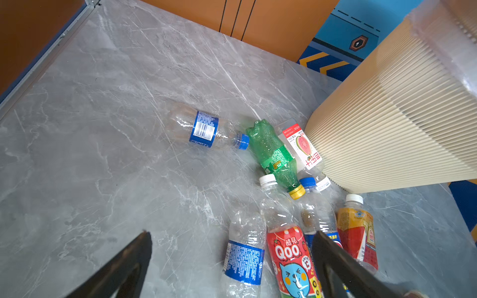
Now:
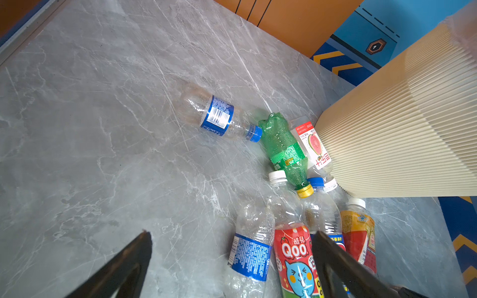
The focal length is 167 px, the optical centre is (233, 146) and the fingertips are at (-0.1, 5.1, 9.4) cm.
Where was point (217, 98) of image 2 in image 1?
[202, 113]
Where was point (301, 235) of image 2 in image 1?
[293, 236]
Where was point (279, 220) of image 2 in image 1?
[273, 223]
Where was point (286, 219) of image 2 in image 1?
[279, 222]
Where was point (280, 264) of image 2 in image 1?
[275, 267]
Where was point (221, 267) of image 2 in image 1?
[218, 274]
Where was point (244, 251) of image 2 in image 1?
[236, 256]
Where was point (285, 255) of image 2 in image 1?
[279, 257]
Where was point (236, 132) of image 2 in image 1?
[224, 142]
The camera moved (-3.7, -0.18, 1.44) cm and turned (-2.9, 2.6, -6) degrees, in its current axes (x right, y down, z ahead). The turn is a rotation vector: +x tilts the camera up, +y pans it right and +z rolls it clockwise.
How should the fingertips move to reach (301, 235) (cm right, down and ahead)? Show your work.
In image 1: (293, 236)
Lens distortion: small
Without the rotation = (293, 236) rotated by (2.9, -2.6, 6) degrees = (274, 229)
Parallax in x = 274 − 301 = -27 px
Pixels from centre = 274 − 233 = 41 px
Depth = (focal length × move right − pixels from centre × move ahead) ÷ parallax = (167 × (-3.7) − 41 × 1.44) ÷ (-27) = (-617.9 − 59.04) ÷ (-27) = -676.94 ÷ (-27) = 25.1 cm
Right of the camera ≈ 10.3 cm
Down from the camera ≈ 12.6 cm
Offset = (right, down, depth) − fingertips = (10.3, 12.6, 25.1) − (-0.1, 5.1, 9.4) = (10.4, 7.5, 15.7) cm
Would the fingertips close on that exact spot? no
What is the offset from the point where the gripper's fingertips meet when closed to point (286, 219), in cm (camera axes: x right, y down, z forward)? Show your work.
In image 1: (279, 222)
Lens distortion: small
Without the rotation = (279, 222) rotated by (2.9, -2.6, 6) degrees = (263, 215)
Parallax in x = 263 − 286 = -23 px
Pixels from centre = 263 − 233 = 30 px
Depth = (focal length × move right − pixels from centre × move ahead) ÷ parallax = (167 × (-3.7) − 30 × 1.44) ÷ (-23) = (-617.9 − 43.2) ÷ (-23) = -661.1 ÷ (-23) = 28.7 cm
Right of the camera ≈ 9.3 cm
Down from the camera ≈ 11.8 cm
Offset = (right, down, depth) − fingertips = (9.3, 11.8, 28.7) − (-0.1, 5.1, 9.4) = (9.4, 6.7, 19.3) cm
Would the fingertips close on that exact spot? no
